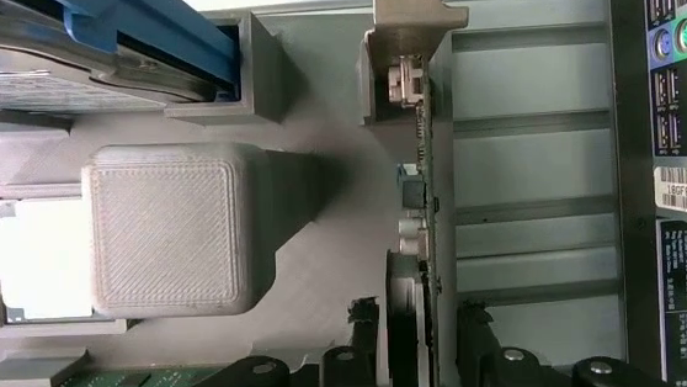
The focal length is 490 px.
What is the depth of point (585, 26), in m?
0.220
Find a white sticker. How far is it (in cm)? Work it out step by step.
Location: (682, 189)
Endpoints: (683, 211), (685, 168)
Apparent size = √((685 - 683)² + (211 - 168)²) = 43 px
True size ≈ 1.7 cm
Distance = focal length × true size / apparent size = 490 × 1.7 / 43 = 19.4 cm
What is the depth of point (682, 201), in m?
0.190
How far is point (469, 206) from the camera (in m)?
0.224
